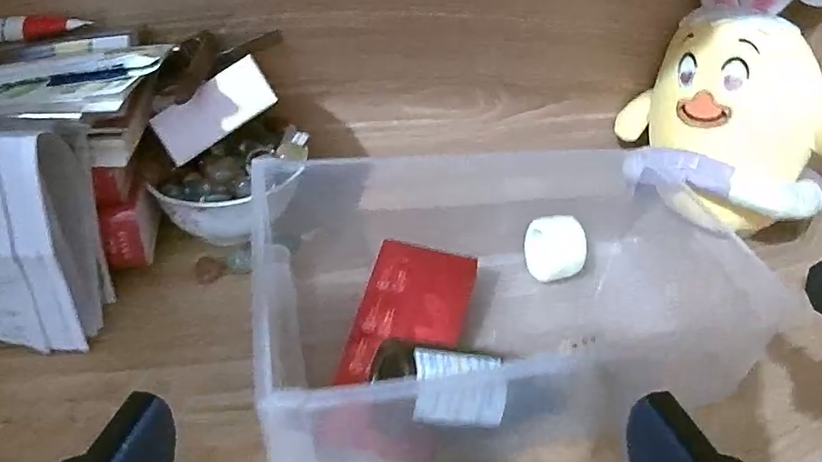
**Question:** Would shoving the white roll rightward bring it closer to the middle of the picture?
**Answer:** No

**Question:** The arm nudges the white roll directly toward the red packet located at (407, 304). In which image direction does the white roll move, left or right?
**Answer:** Left

